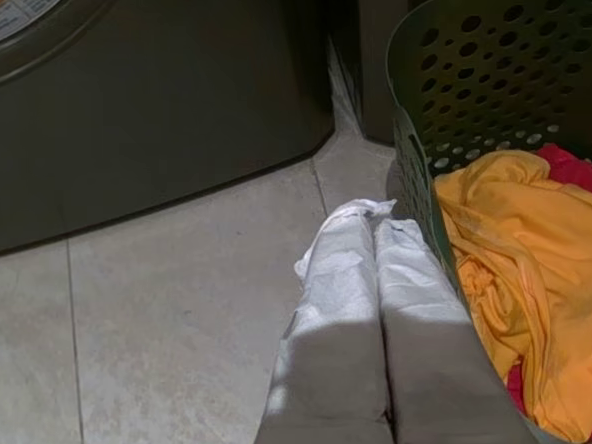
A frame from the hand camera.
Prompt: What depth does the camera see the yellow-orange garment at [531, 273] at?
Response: 57.9 centimeters, roughly.

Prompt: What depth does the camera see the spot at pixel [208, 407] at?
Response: 73.3 centimeters, roughly.

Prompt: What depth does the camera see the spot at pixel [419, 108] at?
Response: 66.4 centimeters, roughly.

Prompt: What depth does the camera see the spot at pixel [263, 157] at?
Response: 82.6 centimeters, roughly.

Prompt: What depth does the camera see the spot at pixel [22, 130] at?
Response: 66.5 centimeters, roughly.

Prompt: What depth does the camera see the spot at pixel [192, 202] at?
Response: 86.3 centimeters, roughly.

